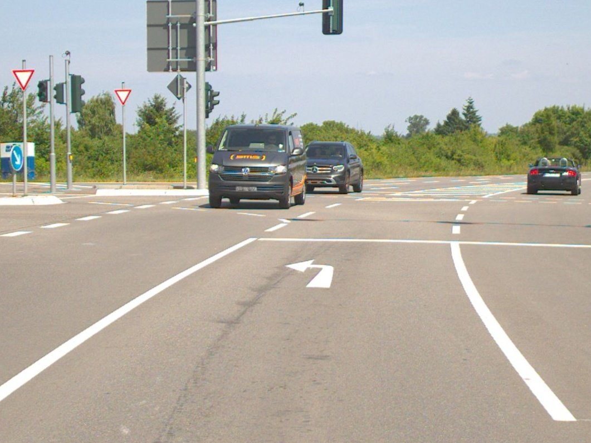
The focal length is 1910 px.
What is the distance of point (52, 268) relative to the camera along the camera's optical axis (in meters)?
22.9

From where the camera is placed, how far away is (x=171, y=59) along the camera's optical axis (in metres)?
59.9

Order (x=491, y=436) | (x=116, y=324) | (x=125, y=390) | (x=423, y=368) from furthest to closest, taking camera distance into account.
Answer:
(x=116, y=324)
(x=423, y=368)
(x=125, y=390)
(x=491, y=436)

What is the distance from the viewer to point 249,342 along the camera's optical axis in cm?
1469

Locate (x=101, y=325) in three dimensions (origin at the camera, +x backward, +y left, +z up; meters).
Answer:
(-16.02, 1.63, -0.86)

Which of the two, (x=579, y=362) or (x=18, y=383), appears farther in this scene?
(x=579, y=362)

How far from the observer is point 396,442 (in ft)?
32.3

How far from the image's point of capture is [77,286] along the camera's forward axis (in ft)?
66.2

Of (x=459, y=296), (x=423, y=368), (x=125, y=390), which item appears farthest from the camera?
(x=459, y=296)

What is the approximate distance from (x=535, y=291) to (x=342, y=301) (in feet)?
8.34

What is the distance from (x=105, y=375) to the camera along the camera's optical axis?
12602mm

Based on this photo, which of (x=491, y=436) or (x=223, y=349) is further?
(x=223, y=349)

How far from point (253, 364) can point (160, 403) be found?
1.98 meters

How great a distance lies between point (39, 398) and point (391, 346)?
3.66 meters

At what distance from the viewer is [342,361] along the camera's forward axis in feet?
44.2

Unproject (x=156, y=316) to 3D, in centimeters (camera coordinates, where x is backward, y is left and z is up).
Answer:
(-1677, 122, -83)

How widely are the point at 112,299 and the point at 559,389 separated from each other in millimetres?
7287

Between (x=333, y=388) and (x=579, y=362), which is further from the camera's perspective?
(x=579, y=362)

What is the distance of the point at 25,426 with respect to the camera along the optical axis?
1036cm

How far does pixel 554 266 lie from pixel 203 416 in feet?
46.2

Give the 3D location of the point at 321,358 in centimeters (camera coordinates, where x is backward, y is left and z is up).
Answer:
(-1373, -18, -98)

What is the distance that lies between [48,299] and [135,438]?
890 centimetres

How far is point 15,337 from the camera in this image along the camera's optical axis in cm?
1506
